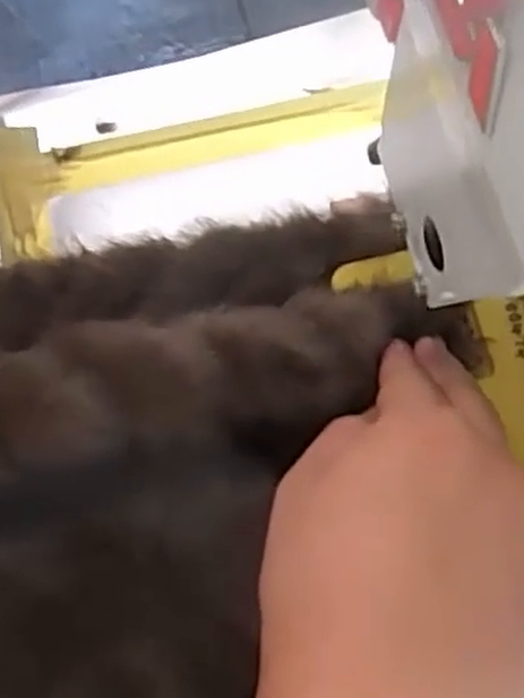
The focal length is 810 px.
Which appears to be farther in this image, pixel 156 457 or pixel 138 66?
pixel 138 66

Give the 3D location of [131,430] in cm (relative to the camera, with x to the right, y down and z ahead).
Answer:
(-4.7, 2.8, 29.3)

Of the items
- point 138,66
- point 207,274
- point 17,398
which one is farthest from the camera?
point 138,66

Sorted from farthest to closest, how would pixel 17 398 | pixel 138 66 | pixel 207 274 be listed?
pixel 138 66
pixel 207 274
pixel 17 398

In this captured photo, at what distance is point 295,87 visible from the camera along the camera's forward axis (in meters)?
0.387

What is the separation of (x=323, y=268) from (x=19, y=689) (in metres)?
0.202

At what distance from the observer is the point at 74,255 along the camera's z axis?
0.357 meters

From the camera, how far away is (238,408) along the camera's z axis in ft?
0.988

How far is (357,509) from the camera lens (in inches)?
10.04

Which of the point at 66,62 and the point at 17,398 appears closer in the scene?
the point at 17,398

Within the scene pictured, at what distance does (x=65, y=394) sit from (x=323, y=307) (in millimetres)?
107

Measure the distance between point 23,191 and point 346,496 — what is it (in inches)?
8.43

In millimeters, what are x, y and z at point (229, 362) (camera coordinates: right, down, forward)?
(-12, 4, 299)

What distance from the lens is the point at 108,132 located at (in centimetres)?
38.0

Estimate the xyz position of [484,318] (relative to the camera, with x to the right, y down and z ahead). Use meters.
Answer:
(0.094, -0.014, 0.351)

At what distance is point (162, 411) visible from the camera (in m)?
0.294

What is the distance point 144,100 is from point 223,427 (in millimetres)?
178

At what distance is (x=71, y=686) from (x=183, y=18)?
1.013 feet

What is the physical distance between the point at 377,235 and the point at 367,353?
62 millimetres

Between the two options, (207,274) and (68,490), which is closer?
(68,490)

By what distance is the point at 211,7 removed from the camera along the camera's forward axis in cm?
40.3

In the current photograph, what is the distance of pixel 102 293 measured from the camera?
1.151 feet

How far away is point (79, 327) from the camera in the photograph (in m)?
0.304
